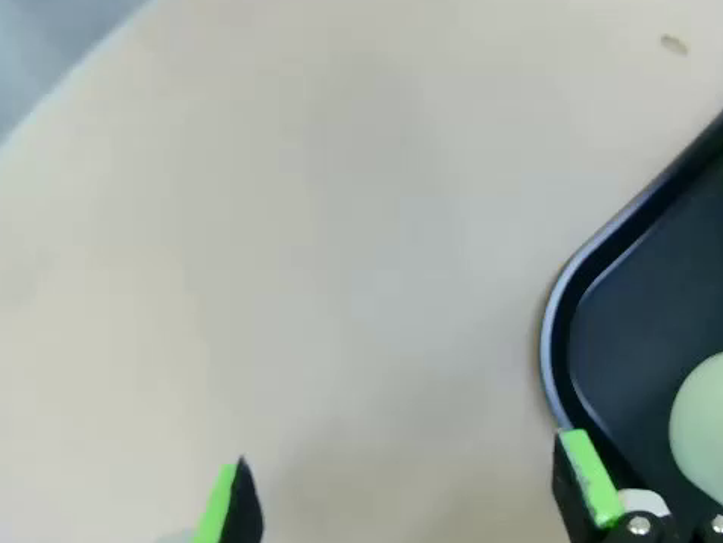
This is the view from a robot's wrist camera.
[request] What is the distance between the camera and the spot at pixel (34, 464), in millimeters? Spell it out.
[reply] two hundred seventy-eight millimetres
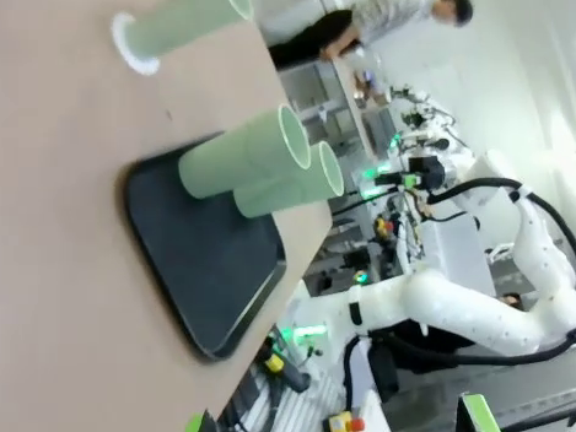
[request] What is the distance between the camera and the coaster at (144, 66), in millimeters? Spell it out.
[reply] five hundred seventy-seven millimetres
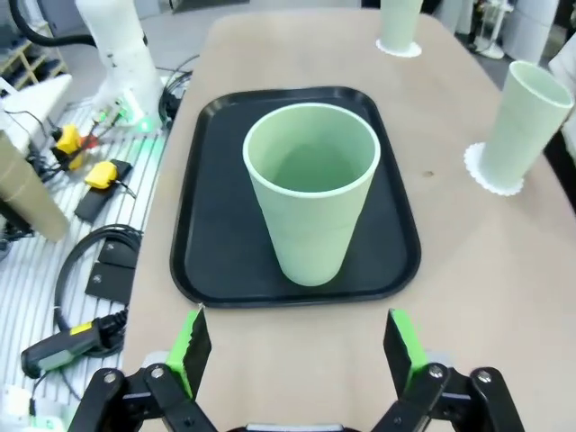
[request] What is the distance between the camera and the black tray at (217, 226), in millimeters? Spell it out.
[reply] three hundred sixty-three millimetres
